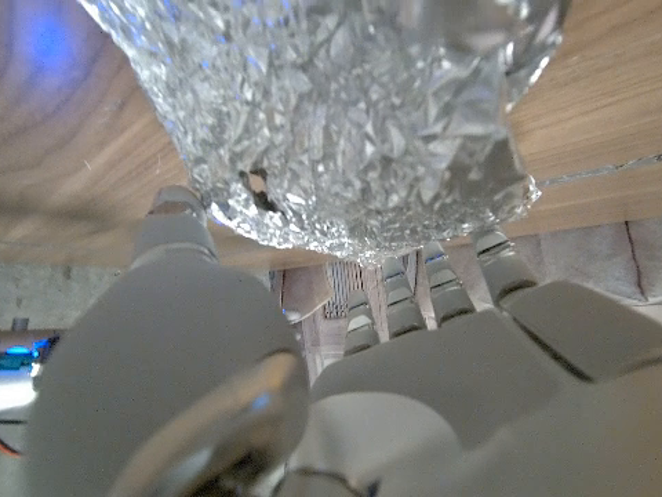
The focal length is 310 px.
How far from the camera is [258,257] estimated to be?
67.1cm

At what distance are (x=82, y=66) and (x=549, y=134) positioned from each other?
24.0 centimetres

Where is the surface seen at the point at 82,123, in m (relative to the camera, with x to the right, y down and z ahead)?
(-0.127, -0.059, 0.177)

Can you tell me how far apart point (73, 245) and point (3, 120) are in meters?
0.357

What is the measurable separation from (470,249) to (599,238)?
19.5cm

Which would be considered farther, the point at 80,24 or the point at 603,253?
the point at 603,253

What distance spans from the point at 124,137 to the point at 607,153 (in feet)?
1.041

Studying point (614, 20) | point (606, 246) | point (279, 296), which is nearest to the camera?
point (614, 20)

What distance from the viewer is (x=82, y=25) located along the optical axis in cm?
11.9

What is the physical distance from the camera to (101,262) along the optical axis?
62.2 centimetres

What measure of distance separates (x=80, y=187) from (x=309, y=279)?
60.7 centimetres

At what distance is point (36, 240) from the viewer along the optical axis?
443 millimetres

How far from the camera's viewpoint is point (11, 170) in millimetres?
233

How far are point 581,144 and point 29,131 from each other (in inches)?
12.92

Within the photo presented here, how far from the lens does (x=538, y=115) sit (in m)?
0.160

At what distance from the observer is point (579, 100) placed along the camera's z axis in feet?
0.483

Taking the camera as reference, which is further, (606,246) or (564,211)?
(606,246)

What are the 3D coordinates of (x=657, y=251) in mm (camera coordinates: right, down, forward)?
(448, 4, 370)

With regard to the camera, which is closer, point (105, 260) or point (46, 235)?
point (46, 235)

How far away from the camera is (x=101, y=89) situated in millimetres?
151

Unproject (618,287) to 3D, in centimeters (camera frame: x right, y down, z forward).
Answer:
(41.6, 5.2, 39.4)

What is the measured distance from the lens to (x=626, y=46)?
114 mm

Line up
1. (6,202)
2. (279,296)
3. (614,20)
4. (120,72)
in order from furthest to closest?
(279,296) > (6,202) > (120,72) > (614,20)
